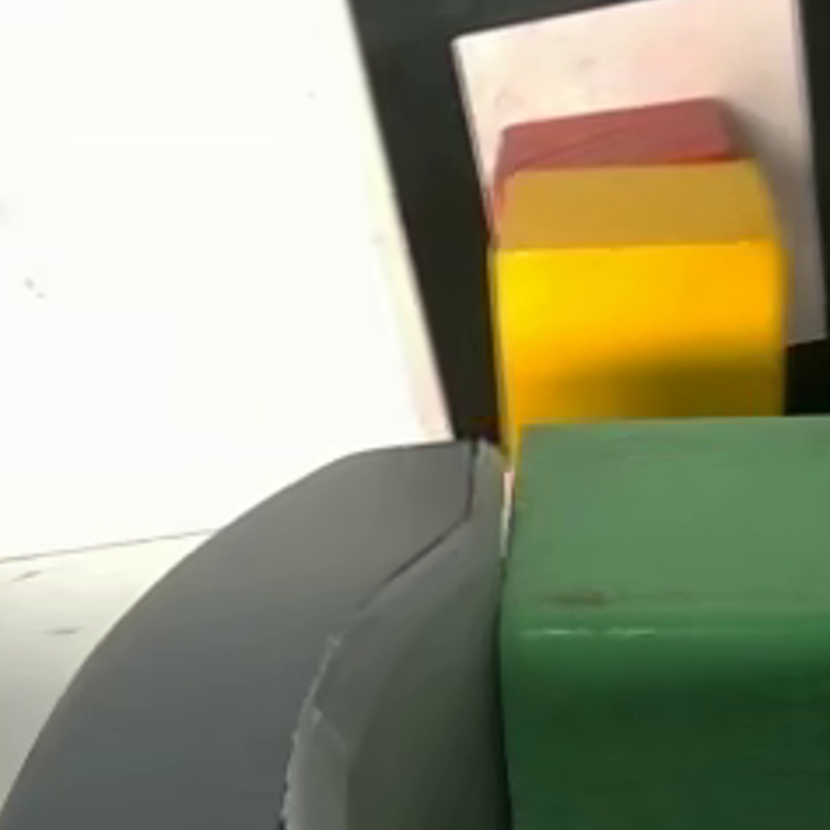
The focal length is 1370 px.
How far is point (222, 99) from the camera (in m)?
0.26
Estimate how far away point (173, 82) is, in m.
0.26
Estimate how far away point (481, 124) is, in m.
0.26
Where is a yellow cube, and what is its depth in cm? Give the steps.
Pixel: (635, 271)
Endpoints: (494, 315), (784, 299)
Span in pixels = sqrt((784 - 494)^2 + (315 - 299)^2) = 290 px
Actual span: about 4.0 cm
Depth = focal length * actual span / span in pixels = 1370 * 4.0 / 290 = 18.9 cm
